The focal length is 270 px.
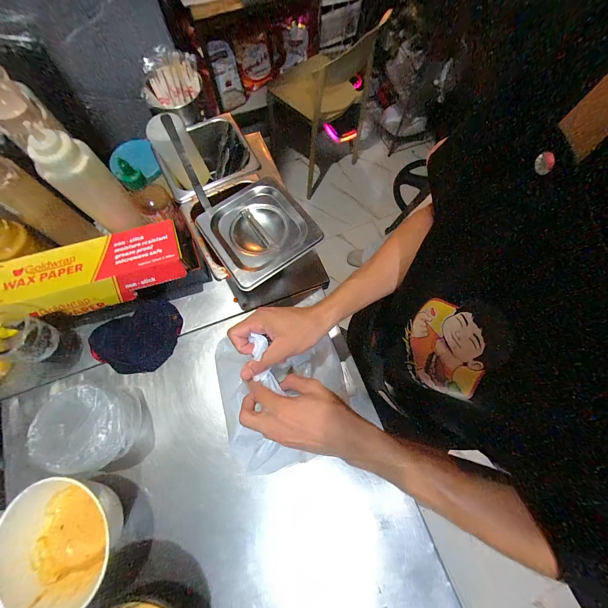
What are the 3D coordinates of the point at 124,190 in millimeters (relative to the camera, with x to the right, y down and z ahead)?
(-318, -200, 474)

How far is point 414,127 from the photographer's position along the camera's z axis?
5.295 feet

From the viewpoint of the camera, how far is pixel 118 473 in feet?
1.511

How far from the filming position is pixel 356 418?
30.4 cm

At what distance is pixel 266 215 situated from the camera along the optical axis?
18.59 inches

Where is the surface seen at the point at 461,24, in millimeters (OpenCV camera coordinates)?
(638, -1129, 1085)

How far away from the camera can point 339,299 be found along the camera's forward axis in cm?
34.9

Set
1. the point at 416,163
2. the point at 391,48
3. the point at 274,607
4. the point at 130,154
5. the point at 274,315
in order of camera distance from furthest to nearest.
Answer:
1. the point at 416,163
2. the point at 391,48
3. the point at 130,154
4. the point at 274,607
5. the point at 274,315

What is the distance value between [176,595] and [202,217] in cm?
60.8

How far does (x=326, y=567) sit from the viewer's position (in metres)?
0.435

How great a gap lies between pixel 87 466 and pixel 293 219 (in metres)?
0.488

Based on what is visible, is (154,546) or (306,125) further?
(306,125)

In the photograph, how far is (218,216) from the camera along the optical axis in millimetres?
478

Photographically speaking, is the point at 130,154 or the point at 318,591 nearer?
the point at 318,591

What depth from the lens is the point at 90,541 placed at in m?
0.421

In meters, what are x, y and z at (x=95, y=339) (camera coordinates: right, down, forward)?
(-0.427, 0.072, 0.547)

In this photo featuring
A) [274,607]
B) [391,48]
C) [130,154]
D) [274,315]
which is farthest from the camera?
[391,48]

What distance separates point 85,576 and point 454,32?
1.867 metres

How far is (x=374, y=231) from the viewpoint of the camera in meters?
1.593

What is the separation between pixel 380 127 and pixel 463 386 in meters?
1.879

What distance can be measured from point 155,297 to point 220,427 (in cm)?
30.3

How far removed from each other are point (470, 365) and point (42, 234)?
729 mm

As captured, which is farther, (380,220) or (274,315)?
(380,220)
